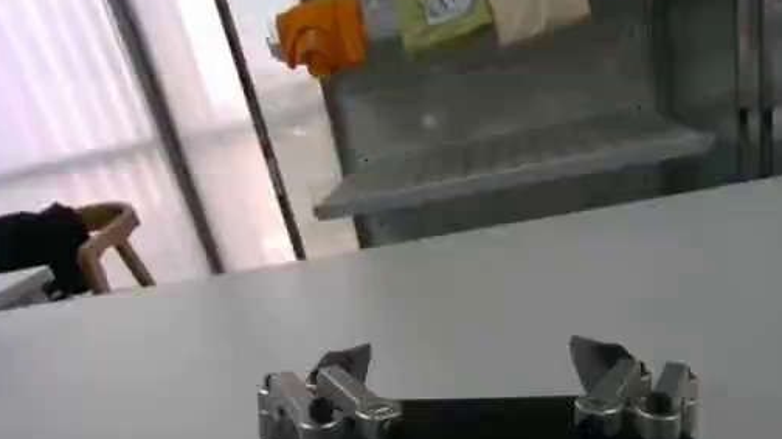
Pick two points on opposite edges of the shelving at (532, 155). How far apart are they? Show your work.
True size ~ 86.8 cm
Opposite edges: (330, 192), (688, 128)
Size in the image = sqrt((688 - 330)**2 + (192 - 128)**2) = 364 px
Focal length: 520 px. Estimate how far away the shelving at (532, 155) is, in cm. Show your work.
Depth = focal length * true size / size in the image = 520 * 86.8 / 364 = 124.0 cm
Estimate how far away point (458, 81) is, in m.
1.450
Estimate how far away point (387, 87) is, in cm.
146.9
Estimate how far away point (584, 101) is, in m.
1.447
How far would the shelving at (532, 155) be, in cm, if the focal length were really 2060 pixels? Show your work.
Depth = focal length * true size / size in the image = 2060 * 86.8 / 364 = 491.2 cm
